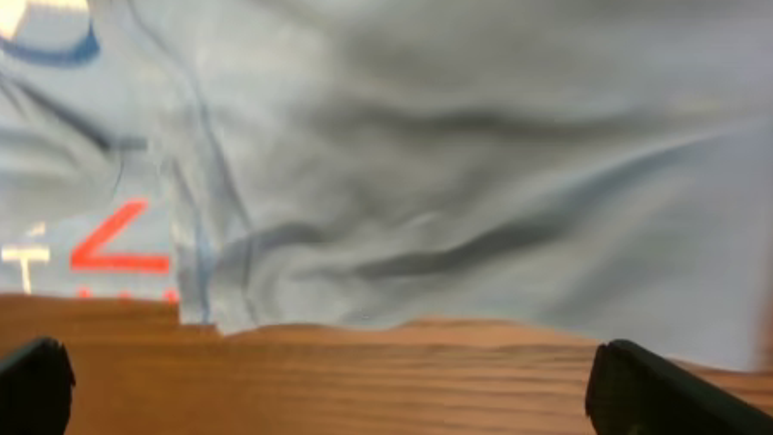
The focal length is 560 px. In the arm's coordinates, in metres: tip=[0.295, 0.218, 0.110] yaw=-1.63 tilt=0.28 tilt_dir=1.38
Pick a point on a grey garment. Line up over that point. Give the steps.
Grey garment: at (477, 134)
Going straight down, the gripper lands at: (424, 138)
Gap right in the image ≈ 0.018 m
Gap up in the image ≈ 0.003 m
Image right, in the arm's axes = (cos(yaw), sin(yaw)) = (cos(-1.63), sin(-1.63)) = (-0.059, -0.998)
Image up, in the arm's axes = (-sin(yaw), cos(yaw)) = (0.998, -0.059)
Move = gap right × image right + gap up × image up = 0.018 × (-0.059, -0.998) + 0.003 × (0.998, -0.059) = (0.002, -0.018) m
New position = tip + move = (0.295, 0.218) + (0.002, -0.018) = (0.297, 0.200) m
Length of the move = √(0.002² + (-0.018)²) = 0.018 m
Lined up to begin with (within 0.02 m)? 0.018 < 0.02, so yes
